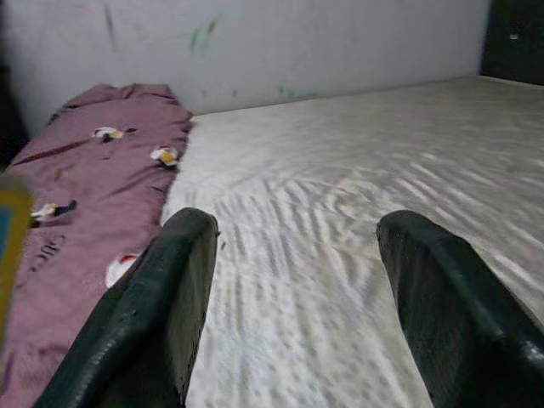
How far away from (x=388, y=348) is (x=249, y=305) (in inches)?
6.46

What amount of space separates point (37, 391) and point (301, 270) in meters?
0.304

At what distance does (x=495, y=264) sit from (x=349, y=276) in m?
0.183

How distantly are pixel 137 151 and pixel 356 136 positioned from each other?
0.567 metres

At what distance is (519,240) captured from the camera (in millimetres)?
476

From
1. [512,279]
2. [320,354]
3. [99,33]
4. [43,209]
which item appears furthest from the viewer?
[99,33]

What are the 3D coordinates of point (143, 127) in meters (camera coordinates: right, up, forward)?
(-0.403, 0.227, 1.076)

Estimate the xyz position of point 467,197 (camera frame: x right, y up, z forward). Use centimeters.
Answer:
(33.1, 0.4, 58.8)

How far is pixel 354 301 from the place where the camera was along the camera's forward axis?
409 mm

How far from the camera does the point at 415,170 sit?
2.302 feet

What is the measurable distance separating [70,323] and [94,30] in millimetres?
1117

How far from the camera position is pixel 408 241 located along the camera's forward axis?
8.5 centimetres

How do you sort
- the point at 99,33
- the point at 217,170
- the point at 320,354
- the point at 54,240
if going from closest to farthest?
the point at 320,354 < the point at 54,240 < the point at 217,170 < the point at 99,33

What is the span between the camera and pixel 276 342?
37.2cm

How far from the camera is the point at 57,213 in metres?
0.638

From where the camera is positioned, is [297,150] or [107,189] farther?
[297,150]

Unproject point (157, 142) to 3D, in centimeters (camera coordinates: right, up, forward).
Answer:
(-31.4, 15.8, 94.5)

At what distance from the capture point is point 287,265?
1.582ft

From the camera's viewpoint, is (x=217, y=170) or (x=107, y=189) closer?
(x=107, y=189)

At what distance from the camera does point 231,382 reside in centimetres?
33.7

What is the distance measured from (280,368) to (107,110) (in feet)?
3.502

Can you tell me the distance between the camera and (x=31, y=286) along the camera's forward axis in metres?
0.465

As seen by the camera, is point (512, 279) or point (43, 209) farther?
point (43, 209)
